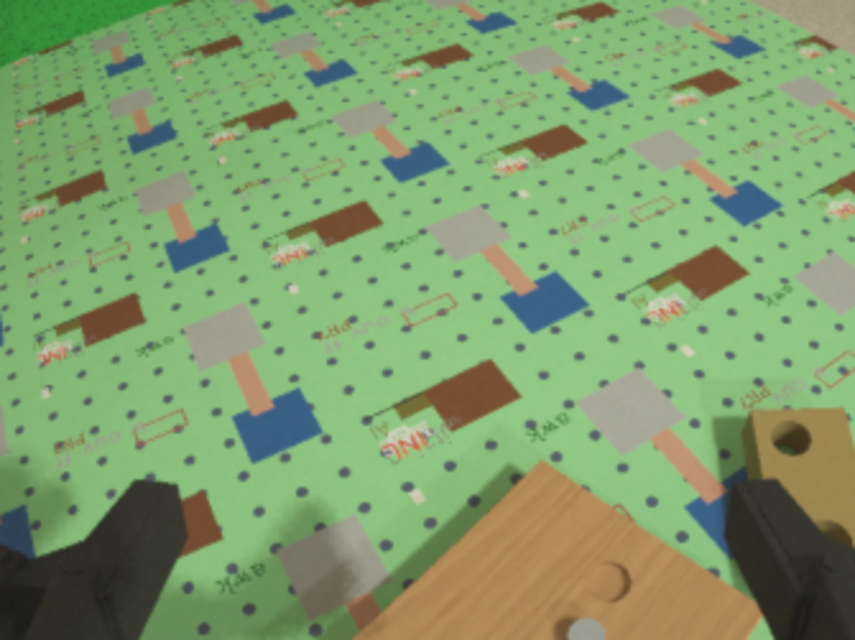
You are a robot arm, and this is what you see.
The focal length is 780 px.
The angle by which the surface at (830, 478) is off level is 0°.
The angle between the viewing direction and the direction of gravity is 43°.
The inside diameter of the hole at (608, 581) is 0.02 m.
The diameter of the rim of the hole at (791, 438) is 0.02 m.
